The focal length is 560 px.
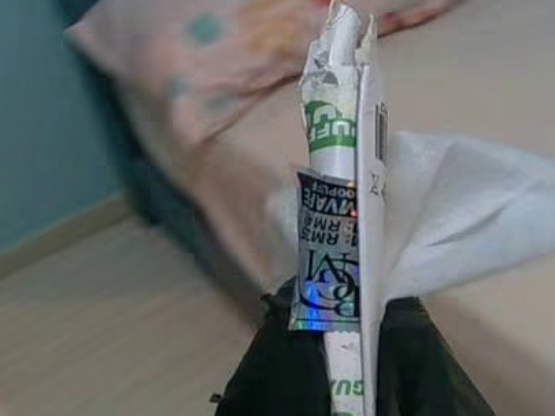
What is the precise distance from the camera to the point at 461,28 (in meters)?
0.870

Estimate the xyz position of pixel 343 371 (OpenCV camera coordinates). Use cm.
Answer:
(0.8, 2.1, 7.1)

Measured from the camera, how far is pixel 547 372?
42.5 centimetres

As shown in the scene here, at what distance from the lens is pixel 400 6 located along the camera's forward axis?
2.786 feet

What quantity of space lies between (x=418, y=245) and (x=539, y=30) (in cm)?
86.7

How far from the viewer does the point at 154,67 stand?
2.430 ft

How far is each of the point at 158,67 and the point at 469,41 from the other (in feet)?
1.495

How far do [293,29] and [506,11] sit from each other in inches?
14.64

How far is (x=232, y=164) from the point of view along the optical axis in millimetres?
697

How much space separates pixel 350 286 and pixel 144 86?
0.754 metres

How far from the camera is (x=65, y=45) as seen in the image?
102.4 centimetres

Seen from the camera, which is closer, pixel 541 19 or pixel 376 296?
pixel 376 296

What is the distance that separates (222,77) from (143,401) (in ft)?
1.860

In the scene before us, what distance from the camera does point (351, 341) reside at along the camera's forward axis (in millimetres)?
73

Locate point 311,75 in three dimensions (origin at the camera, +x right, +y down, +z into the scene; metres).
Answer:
(0.005, -0.021, 0.089)

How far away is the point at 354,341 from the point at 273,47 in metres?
0.714

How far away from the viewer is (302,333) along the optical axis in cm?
7.1

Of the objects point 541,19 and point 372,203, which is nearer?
point 372,203

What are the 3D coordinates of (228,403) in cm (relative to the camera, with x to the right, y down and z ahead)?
(-0.6, 2.4, 6.7)

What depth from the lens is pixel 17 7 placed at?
947 mm
